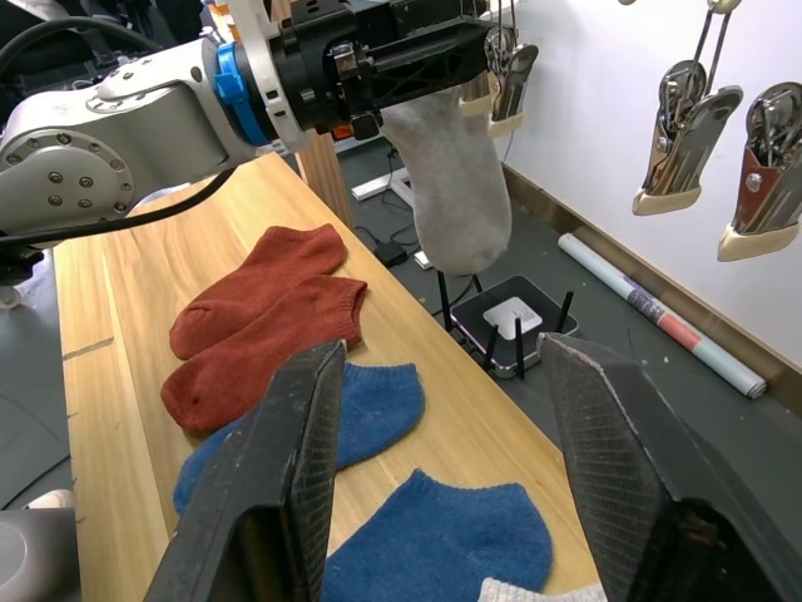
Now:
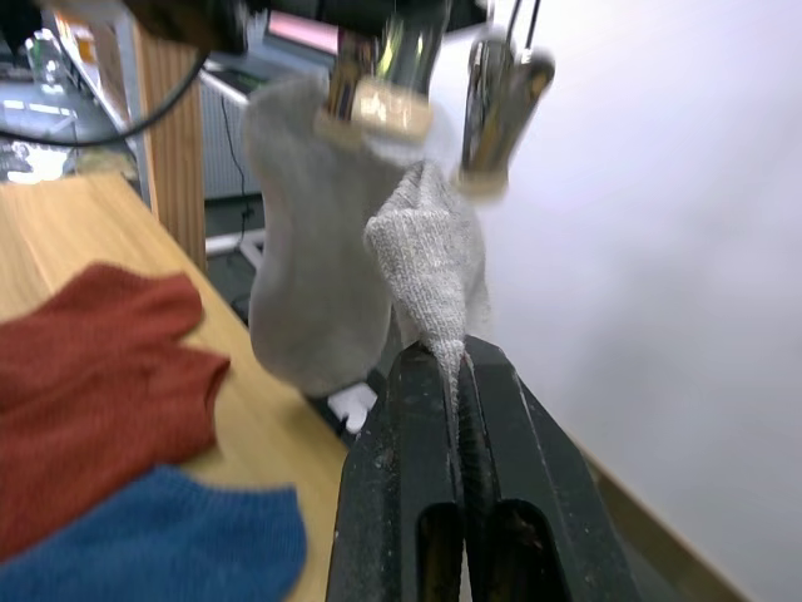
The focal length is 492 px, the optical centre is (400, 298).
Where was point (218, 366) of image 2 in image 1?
[359, 288]
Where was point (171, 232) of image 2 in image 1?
[317, 194]
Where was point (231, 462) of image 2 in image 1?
[372, 350]
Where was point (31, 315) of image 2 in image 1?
[239, 269]
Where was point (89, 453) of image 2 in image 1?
[286, 350]
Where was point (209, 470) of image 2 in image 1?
[358, 356]
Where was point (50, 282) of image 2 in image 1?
[246, 245]
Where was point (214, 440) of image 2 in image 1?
[360, 338]
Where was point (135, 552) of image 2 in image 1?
hidden
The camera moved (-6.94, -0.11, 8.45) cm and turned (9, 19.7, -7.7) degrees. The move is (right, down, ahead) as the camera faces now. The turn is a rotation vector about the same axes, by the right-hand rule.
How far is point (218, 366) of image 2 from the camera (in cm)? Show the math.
Match in image 1: (359, 288)
Lens distortion: small
Corrected for the turn = (359, 288) rotated by (-9, -19.7, 7.7) degrees = (172, 351)
Shift in x = 172 − 218 = -46 px
Pixels from centre = 172 − 400 = -228 px
Depth = (focal length × move right − pixels from centre × move ahead) ÷ shift = (492 × (-6.94) − (-228) × 8.45) ÷ (-46) = (-3414.48 − (-1926.6)) ÷ (-46) = -1487.88 ÷ (-46) = 32.3 cm
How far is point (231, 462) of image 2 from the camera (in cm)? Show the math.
Match in image 1: (372, 350)
Lens distortion: small
Corrected for the turn = (372, 350) rotated by (-9, -19.7, 7.7) degrees = (174, 422)
Shift in x = 174 − 231 = -57 px
Pixels from centre = 174 − 400 = -226 px
Depth = (focal length × move right − pixels from centre × move ahead) ÷ shift = (492 × (-6.94) − (-226) × 8.45) ÷ (-57) = (-3414.48 − (-1909.7)) ÷ (-57) = -1504.78 ÷ (-57) = 26.4 cm
